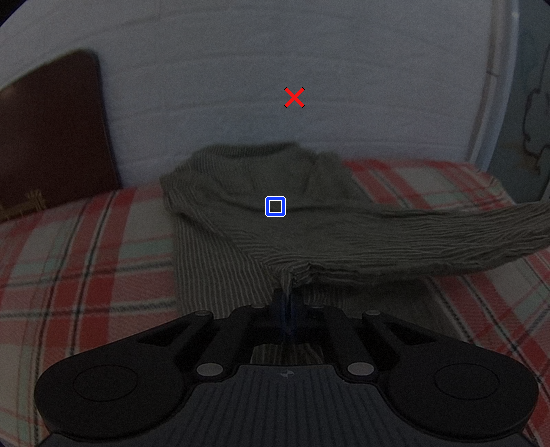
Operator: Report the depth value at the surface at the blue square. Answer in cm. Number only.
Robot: 26.0
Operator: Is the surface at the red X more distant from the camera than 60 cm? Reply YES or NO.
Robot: NO.
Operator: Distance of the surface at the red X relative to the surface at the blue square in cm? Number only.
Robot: 22.2
